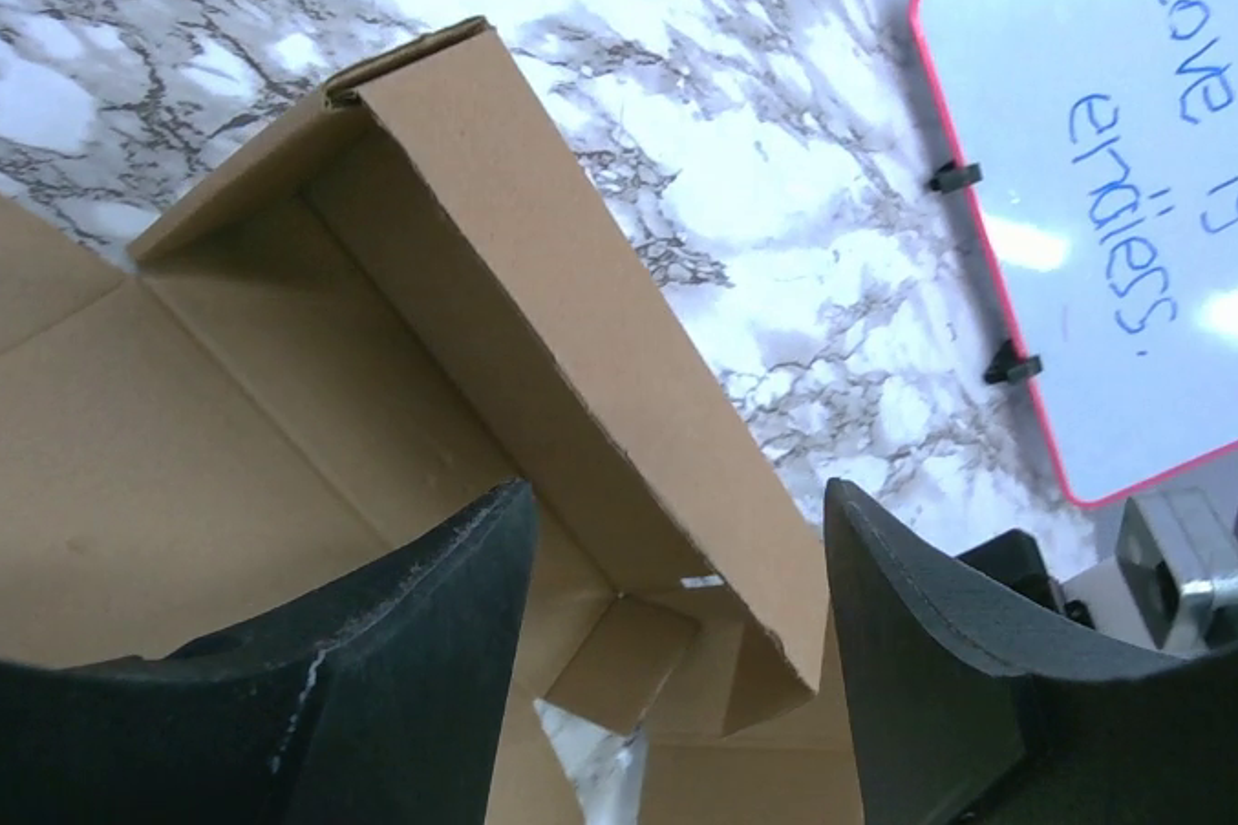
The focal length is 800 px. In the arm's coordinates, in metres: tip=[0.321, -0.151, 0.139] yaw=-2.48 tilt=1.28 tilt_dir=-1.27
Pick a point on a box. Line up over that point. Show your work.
Box: at (386, 335)
Going straight down, the gripper lands at: (353, 529)
Error right in the picture ≈ 0.003 m
Error up in the picture ≈ 0.059 m
Picture right, in the arm's axes = (cos(yaw), sin(yaw)) = (cos(-2.48), sin(-2.48)) = (-0.789, -0.614)
Picture up, in the arm's axes = (-sin(yaw), cos(yaw)) = (0.614, -0.789)
Move = error right * picture right + error up * picture up = 0.003 * (-0.789, -0.614) + 0.059 * (0.614, -0.789) = (0.034, -0.048) m
Goal = tip + move = (0.321, -0.151) + (0.034, -0.048) = (0.355, -0.199) m
Length of the move = sqrt(0.034^2 + (-0.048)^2) = 0.059 m
Lined up already (within 0.02 m)? 0.059 >= 0.02, so no
